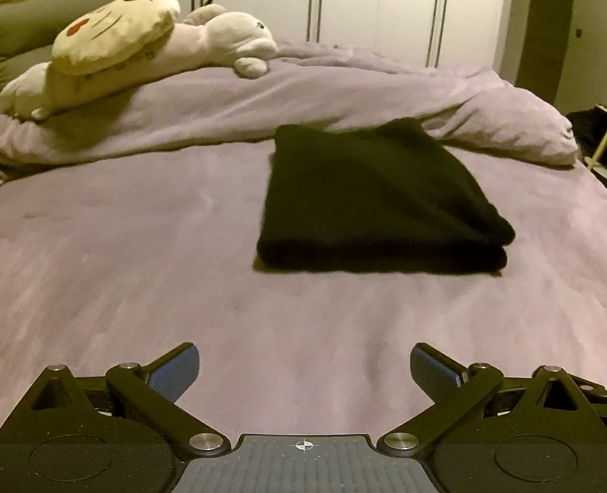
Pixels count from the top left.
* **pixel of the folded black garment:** (384, 199)
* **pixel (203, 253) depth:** 34 centimetres
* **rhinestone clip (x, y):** No rhinestone clip in view
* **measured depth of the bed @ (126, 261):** 33 centimetres
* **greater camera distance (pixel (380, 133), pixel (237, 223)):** Pixel (380, 133)
